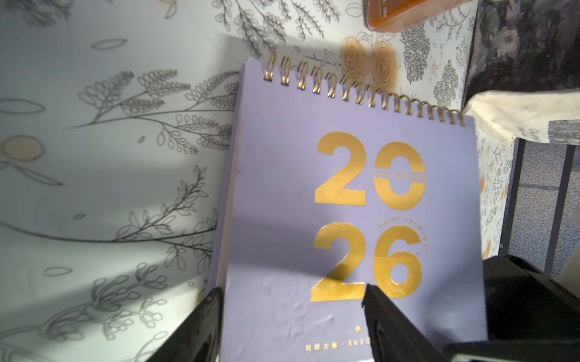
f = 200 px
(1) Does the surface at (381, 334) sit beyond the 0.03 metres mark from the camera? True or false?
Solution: True
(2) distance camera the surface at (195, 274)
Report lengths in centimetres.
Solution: Approximately 10.3 centimetres
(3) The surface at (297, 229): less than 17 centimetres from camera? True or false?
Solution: True
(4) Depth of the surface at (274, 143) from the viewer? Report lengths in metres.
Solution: Approximately 0.104 metres
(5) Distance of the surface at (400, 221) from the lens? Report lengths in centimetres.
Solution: Approximately 12.2 centimetres
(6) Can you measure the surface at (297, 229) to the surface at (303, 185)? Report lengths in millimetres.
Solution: Approximately 22 millimetres
